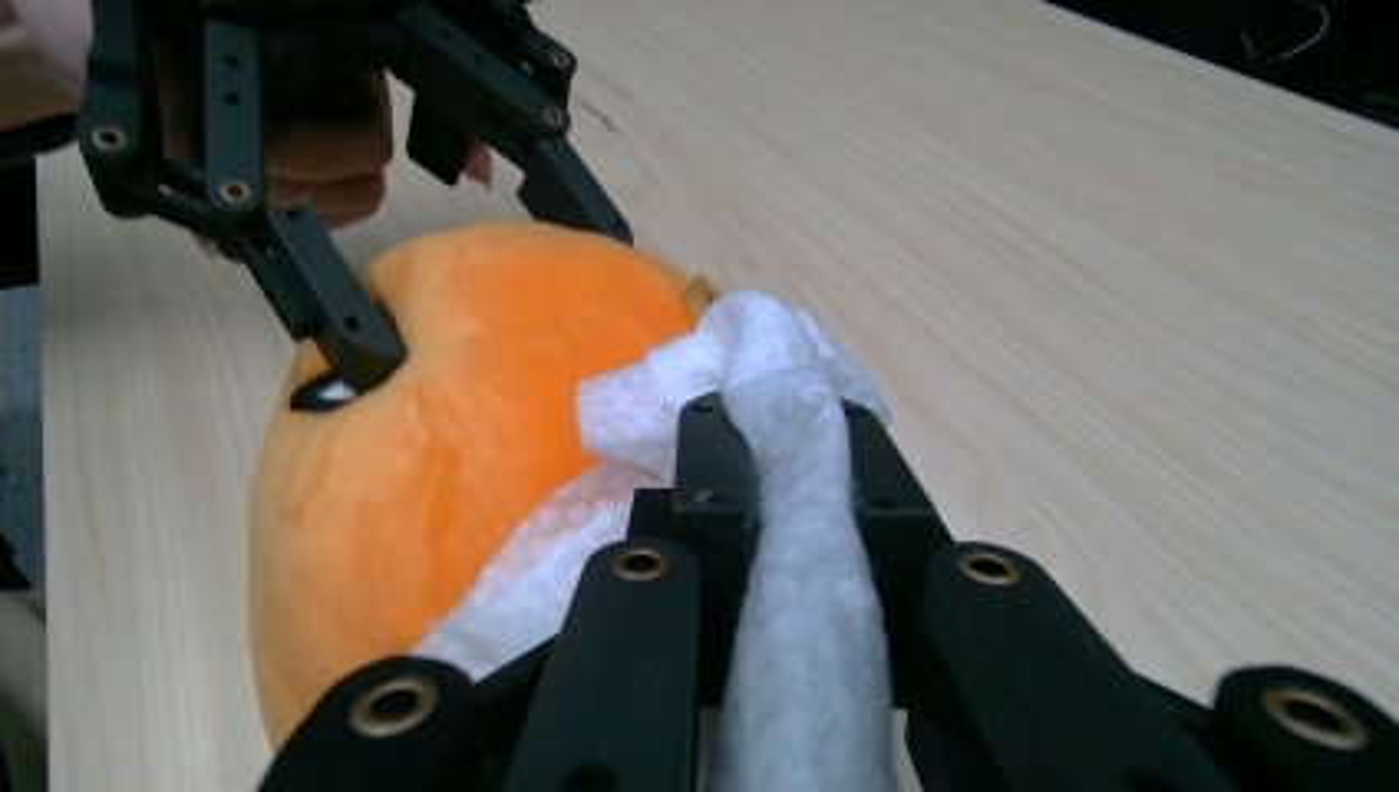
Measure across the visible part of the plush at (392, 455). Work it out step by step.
Physical size ≈ 10.0 cm
Edge pixels: (251, 600), (603, 239)
Apparent size = √((603 - 251)² + (600 - 239)²) = 504 px
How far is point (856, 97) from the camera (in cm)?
40.6
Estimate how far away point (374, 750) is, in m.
0.052
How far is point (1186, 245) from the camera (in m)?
0.308
